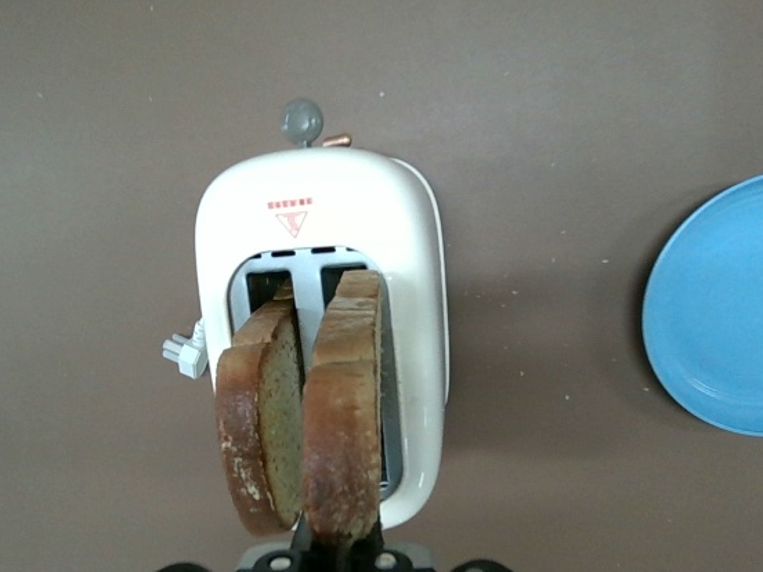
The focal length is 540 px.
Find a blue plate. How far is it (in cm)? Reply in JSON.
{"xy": [729, 294], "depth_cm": 40.1}
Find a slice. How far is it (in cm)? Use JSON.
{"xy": [259, 370], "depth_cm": 24.0}
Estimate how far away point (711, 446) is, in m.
0.435
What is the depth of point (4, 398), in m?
0.515
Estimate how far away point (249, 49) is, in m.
0.415
